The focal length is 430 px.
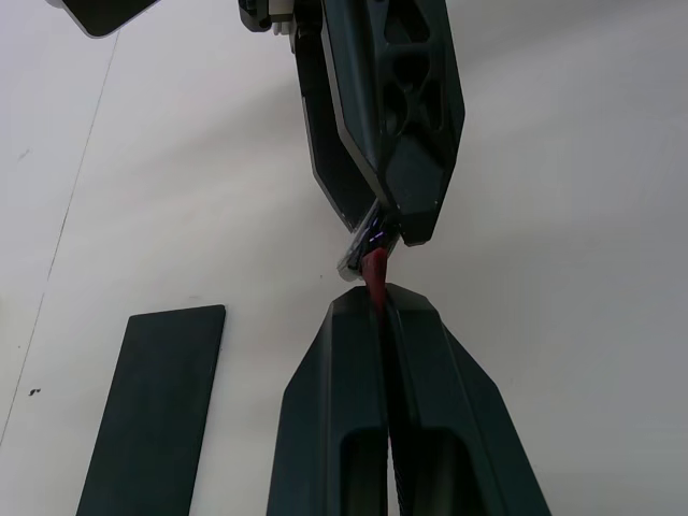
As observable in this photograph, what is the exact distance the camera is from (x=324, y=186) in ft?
0.461

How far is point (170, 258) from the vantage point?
0.250m

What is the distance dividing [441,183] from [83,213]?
0.313 metres

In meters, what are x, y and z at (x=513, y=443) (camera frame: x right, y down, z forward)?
(0.024, 0.026, 0.060)

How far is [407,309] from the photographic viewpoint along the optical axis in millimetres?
78

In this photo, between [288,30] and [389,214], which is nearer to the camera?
[389,214]

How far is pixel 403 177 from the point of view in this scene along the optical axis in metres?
0.087

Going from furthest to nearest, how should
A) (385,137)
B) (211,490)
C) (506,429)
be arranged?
1. (211,490)
2. (385,137)
3. (506,429)

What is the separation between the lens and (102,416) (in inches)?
8.40

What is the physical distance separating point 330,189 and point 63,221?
0.279 meters

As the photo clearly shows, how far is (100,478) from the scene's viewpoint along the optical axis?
0.196m

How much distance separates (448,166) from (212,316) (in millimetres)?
158

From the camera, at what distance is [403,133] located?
0.086 m

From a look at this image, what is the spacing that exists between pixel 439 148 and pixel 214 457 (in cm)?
16.0

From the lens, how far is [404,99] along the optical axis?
84mm

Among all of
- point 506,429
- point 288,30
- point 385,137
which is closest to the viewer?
point 506,429

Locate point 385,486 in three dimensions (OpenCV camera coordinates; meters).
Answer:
(0.006, 0.035, 0.064)

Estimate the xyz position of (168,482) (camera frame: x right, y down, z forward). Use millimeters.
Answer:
(-75, 96, 180)

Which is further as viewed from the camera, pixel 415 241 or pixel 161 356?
pixel 161 356

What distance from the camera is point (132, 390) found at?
21.2 centimetres

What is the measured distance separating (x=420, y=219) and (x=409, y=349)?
0.030 m

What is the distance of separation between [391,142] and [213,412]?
0.508ft
